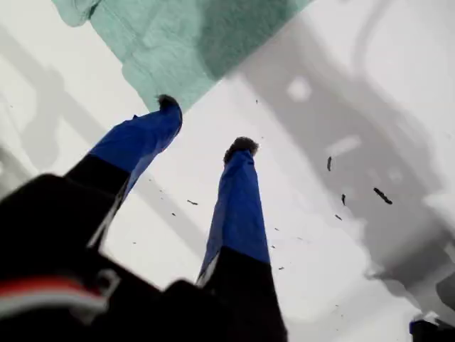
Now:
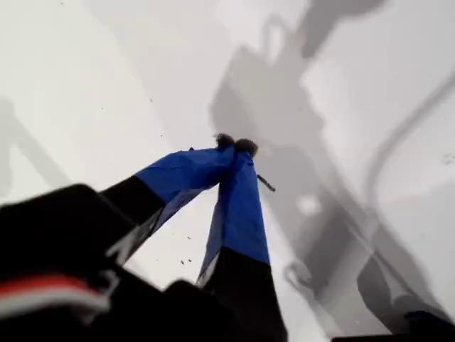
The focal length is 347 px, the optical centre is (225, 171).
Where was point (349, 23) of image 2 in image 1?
out of view
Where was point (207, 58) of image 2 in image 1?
[346, 61]
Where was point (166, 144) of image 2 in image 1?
[270, 143]
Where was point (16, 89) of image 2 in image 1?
[66, 62]
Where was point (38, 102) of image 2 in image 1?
[98, 81]
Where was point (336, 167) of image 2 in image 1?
out of view
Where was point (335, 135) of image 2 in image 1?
out of view
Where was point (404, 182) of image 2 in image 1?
out of view
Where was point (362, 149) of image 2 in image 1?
out of view
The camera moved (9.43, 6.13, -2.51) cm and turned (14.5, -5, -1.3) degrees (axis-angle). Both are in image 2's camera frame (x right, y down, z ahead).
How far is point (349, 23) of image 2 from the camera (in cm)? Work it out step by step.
In image 1: out of view, so can't triangulate
Depth by eye: about 17.4 cm
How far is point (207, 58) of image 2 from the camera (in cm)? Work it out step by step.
In image 1: (346, 61)
Lens distortion: small
Without the rotation = (346, 61) rotated by (-14.5, 5, 1.3) degrees = (376, 153)
Shift in x = 376 - 207 = 169 px
Pixels from centre = 376 - 225 = 151 px
Depth = (focal length * move right - pixels from centre * move ahead) / shift = (347 * 9.43 - 151 * (-2.51)) / 169 = (3272.21 - (-379.01)) / 169 = 3651.22 / 169 = 21.6 cm
